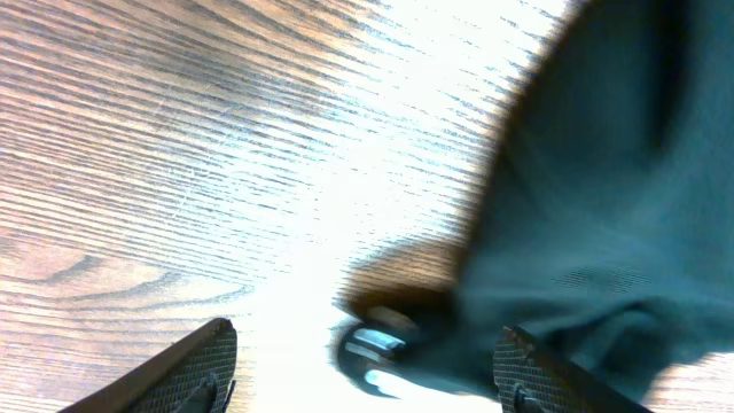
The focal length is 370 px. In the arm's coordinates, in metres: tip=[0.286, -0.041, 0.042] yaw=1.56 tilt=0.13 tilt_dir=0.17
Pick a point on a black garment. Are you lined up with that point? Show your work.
Black garment: at (600, 269)
Going straight down, the gripper lands at: (362, 219)
Error right in the picture ≈ 0.097 m
Error up in the picture ≈ -0.024 m
Picture right, in the arm's axes = (cos(yaw), sin(yaw)) = (cos(1.56), sin(1.56)) = (0.011, 1.000)
Picture up, in the arm's axes = (-sin(yaw), cos(yaw)) = (-1.000, 0.011)
Move = error right × picture right + error up × picture up = 0.097 × (0.011, 1.000) + (-0.024) × (-1.000, 0.011) = (0.025, 0.097) m
New position = tip + move = (0.286, -0.041) + (0.025, 0.097) = (0.311, 0.056) m
Distance to move = √(0.025² + 0.097²) = 0.100 m
Lined up (within 0.02 m)? 0.100 ≥ 0.02, so no
